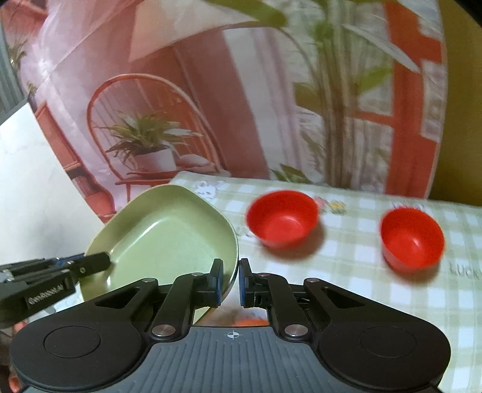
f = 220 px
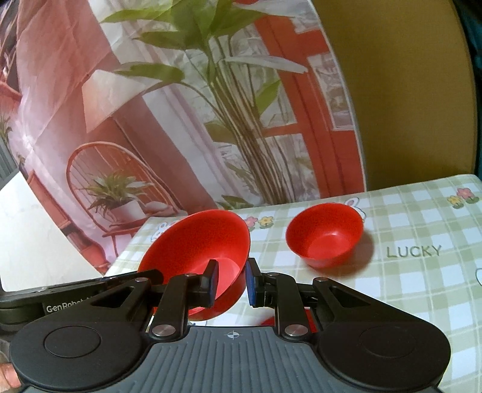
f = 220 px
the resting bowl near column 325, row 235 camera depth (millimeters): 351
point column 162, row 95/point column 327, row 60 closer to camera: point column 327, row 60
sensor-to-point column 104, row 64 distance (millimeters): 379
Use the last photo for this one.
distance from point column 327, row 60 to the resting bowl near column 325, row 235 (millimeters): 300
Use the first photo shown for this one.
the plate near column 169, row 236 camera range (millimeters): 197
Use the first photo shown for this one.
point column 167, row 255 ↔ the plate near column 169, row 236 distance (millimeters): 18
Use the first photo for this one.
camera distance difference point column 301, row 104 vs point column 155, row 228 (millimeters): 170
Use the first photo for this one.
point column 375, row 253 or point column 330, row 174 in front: point column 375, row 253
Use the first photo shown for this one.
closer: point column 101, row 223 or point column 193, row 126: point column 193, row 126
